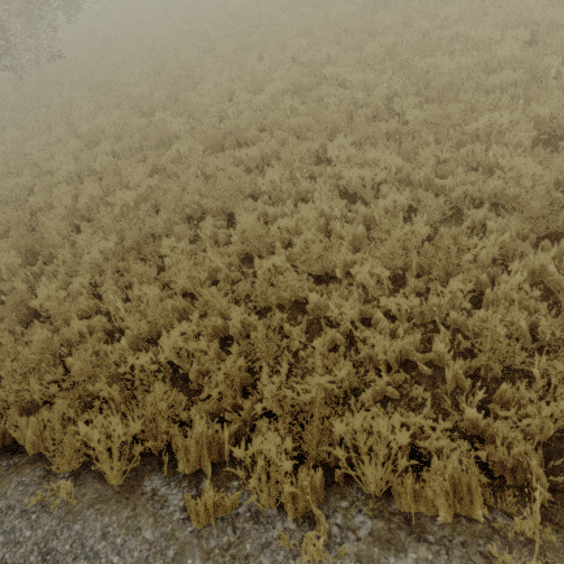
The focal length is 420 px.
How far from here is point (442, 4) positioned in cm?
1037

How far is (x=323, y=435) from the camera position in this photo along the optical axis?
4248 mm

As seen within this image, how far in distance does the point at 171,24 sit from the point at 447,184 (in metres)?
17.0

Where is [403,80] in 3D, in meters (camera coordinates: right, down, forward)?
(2.35, -3.98, 8.05)

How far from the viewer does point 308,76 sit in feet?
31.7

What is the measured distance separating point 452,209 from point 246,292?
3.22 meters

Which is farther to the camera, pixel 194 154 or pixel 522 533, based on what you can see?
pixel 194 154

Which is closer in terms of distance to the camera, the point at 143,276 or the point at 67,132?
the point at 143,276

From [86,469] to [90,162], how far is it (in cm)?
752

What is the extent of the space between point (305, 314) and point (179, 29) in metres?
16.5

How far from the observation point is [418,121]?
7002 mm

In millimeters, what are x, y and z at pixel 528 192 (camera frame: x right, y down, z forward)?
(3218, -1222, 5728)

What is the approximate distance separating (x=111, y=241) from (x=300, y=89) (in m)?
5.95

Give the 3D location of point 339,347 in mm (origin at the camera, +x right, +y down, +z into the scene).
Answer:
(657, 739, 5122)

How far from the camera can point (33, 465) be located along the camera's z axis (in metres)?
4.62

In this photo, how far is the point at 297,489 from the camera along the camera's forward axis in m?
3.64

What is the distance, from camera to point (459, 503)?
3587mm

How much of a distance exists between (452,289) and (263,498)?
2926mm

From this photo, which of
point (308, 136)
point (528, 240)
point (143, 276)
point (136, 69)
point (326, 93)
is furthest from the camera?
point (136, 69)

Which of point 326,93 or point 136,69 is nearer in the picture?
point 326,93

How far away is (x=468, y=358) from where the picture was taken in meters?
4.29

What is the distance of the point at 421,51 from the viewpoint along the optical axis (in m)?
9.19

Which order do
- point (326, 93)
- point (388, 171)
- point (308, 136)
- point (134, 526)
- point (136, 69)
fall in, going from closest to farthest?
point (134, 526), point (388, 171), point (308, 136), point (326, 93), point (136, 69)
